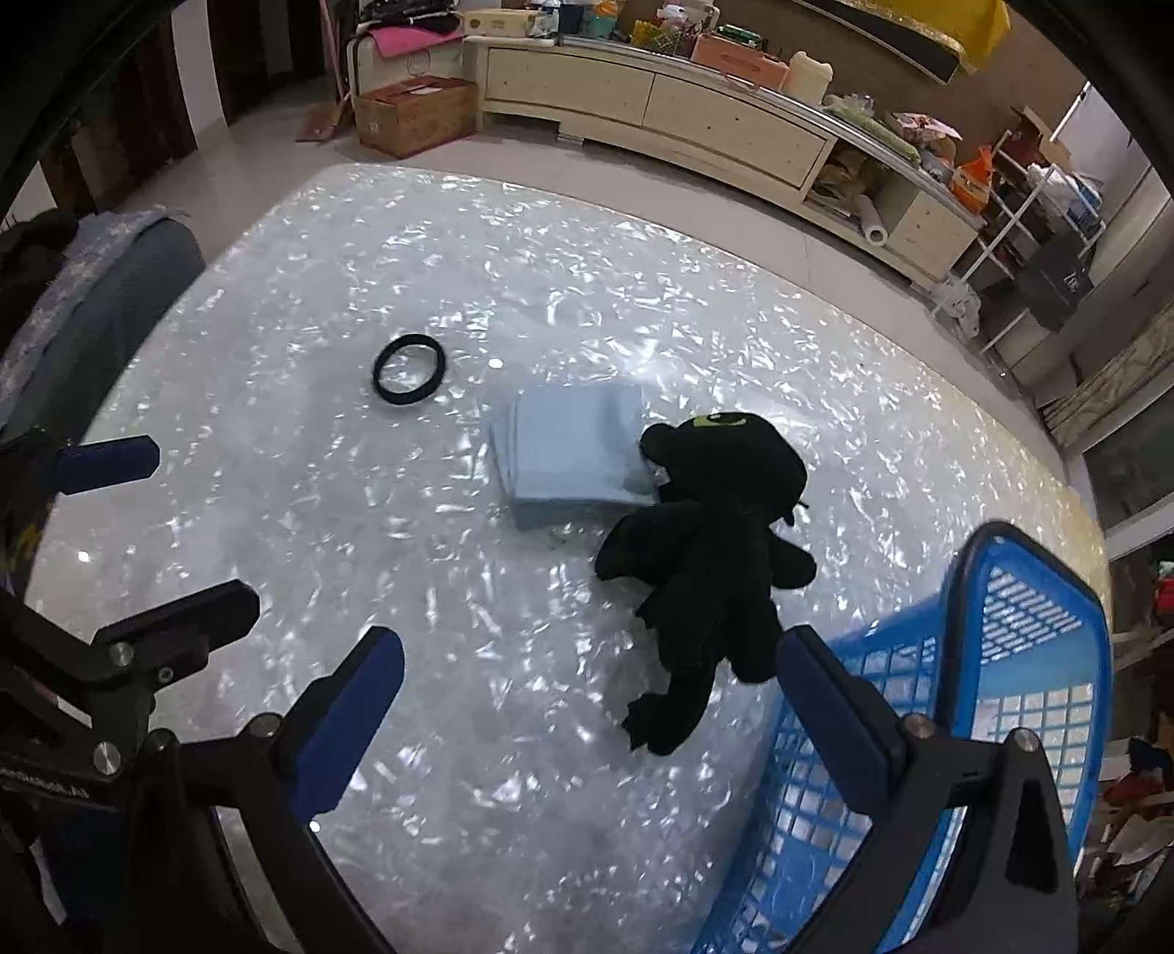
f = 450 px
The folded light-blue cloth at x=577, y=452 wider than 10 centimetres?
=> No.
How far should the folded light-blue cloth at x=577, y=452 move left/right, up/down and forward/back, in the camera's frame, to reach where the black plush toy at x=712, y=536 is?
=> 5.6 centimetres to the right, 3.9 centimetres down, 5.6 centimetres back.
